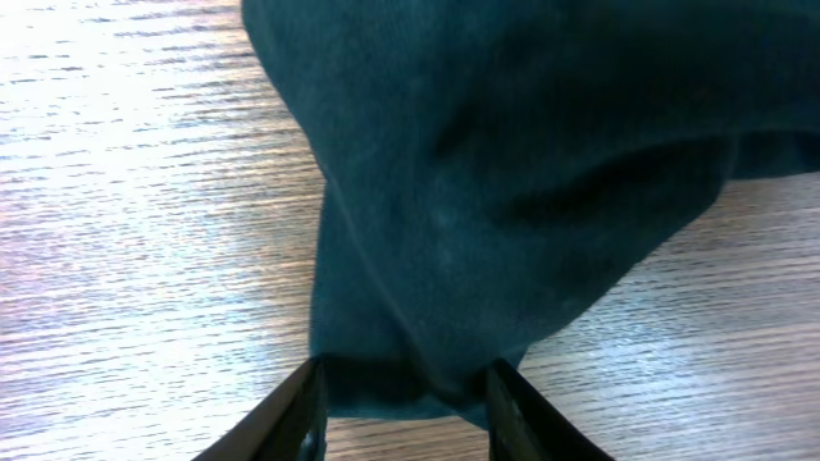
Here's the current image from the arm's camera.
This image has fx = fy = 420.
### In the direction the gripper is pointing, how far off is the cloth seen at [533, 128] (inches)? Answer in a sentence.
Depth-wise, along the approach, the cloth lies in front of the fingers by 0.3 in.

### Estimate the left/right move needed to align the gripper with the cloth. Answer in inches. Answer in a sentence.
To line the gripper up with the cloth, it needs to move 0.9 in to the right.

### Should the arm shift up or down, in the image from its camera, to be aimed at the cloth? Answer in a sentence.
From the wrist cam's viewpoint, getting the tool on the cloth means going up.

